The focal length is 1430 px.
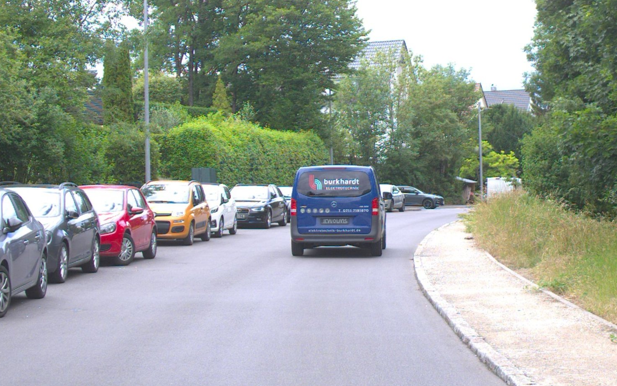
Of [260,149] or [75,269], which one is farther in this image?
[260,149]

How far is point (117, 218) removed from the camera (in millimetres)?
25885

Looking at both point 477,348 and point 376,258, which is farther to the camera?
point 376,258

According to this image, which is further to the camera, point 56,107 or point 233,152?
point 233,152

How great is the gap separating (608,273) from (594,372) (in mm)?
6502

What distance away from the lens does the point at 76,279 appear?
21184mm

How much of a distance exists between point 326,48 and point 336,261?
47.7 m

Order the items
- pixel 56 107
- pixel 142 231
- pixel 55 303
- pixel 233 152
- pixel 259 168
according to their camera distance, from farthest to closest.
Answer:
pixel 259 168, pixel 233 152, pixel 56 107, pixel 142 231, pixel 55 303

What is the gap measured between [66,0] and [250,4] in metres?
36.2

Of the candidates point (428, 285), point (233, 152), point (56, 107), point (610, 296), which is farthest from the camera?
point (233, 152)

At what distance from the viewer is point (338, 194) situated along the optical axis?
28140mm

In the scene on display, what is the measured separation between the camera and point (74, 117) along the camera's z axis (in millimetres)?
35283

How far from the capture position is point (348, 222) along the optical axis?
2831 centimetres

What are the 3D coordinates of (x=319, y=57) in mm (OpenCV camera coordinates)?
(553, -6979, 74214)

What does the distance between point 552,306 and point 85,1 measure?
966 inches

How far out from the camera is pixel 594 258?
19800mm

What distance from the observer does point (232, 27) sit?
76.0 m

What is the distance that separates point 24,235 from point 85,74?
65.7ft

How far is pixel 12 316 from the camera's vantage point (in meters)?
15.9

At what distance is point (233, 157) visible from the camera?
54394 mm

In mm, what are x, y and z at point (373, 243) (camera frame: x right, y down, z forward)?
(1307, 999, 28449)

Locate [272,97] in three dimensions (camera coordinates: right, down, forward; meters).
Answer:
(-1.92, -5.00, 75.70)

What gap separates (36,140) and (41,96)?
13.0 ft
